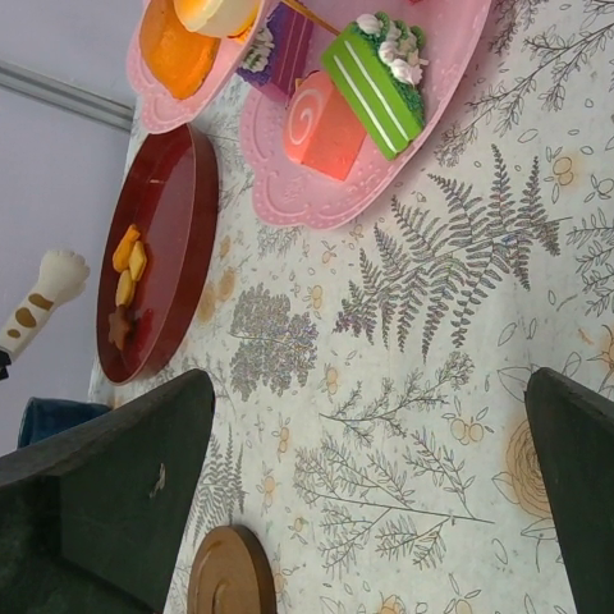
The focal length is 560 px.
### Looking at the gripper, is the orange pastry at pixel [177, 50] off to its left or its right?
left

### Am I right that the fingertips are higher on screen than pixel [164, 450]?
yes

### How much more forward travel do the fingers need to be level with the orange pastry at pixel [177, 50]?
~21.7 cm

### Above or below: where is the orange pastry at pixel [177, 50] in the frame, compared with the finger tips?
above

